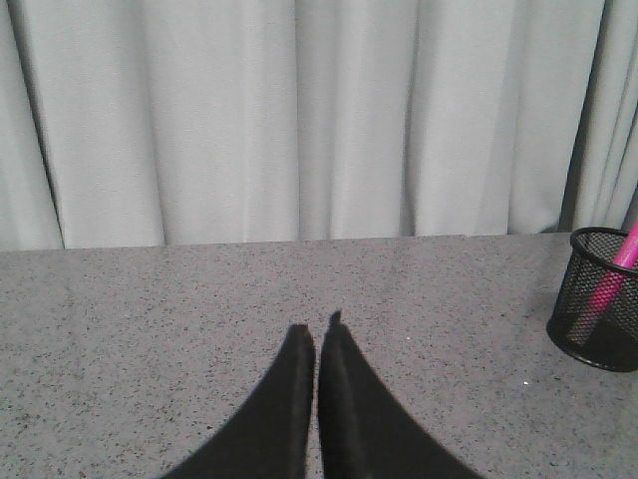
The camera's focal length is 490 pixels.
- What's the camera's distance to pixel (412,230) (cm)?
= 65.3
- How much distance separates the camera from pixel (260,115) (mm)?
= 518
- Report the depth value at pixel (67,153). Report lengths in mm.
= 504
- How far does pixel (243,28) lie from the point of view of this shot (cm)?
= 48.3
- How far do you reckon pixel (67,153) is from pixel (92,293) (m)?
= 0.147
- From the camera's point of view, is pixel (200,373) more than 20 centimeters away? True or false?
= true
